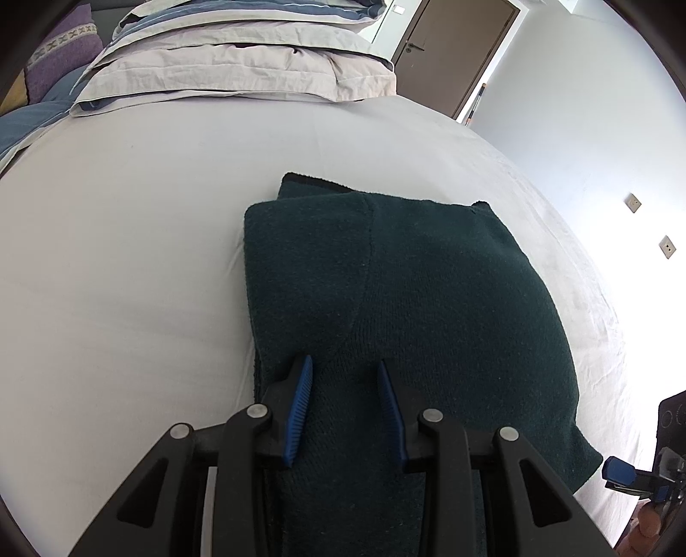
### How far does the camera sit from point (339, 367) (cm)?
12.1

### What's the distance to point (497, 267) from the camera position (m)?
0.185

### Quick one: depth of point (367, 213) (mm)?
182

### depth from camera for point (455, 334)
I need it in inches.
5.8

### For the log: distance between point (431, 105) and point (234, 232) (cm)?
285.7

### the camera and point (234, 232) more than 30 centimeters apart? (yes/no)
no

